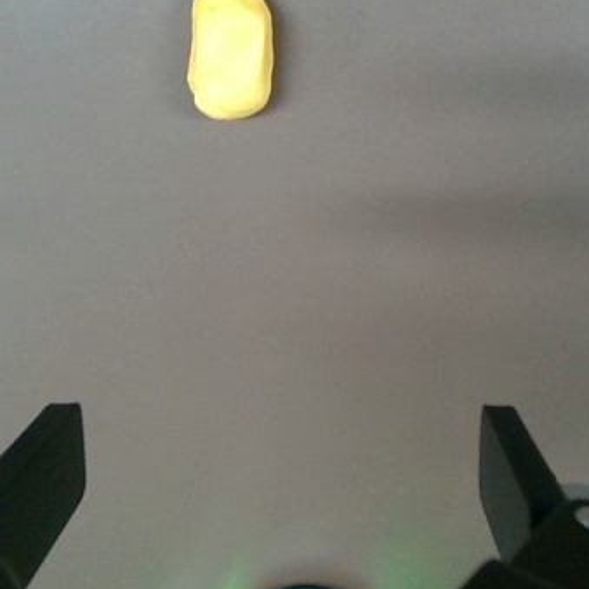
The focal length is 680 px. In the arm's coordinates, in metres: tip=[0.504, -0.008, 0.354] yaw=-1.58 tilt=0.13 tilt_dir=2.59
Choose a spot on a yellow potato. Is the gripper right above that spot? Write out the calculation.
Yellow potato: pixel (233, 23)
Spot straight below the gripper: (342, 187)
Gap right in the image ≈ -0.065 m
Gap up in the image ≈ 0.117 m
Image right, in the arm's axes = (cos(yaw), sin(yaw)) = (cos(-1.58), sin(-1.58)) = (-0.009, -1.000)
Image up, in the arm's axes = (-sin(yaw), cos(yaw)) = (1.000, -0.009)
Move = gap right × image right + gap up × image up = -0.065 × (-0.009, -1.000) + 0.117 × (1.000, -0.009) = (0.118, 0.064) m
New position = tip + move = (0.504, -0.008) + (0.118, 0.064) = (0.622, 0.056) m
Length of the move = √(0.118² + 0.064²) = 0.134 m
Lined up (within 0.02 m)? 0.134 ≥ 0.02, so no
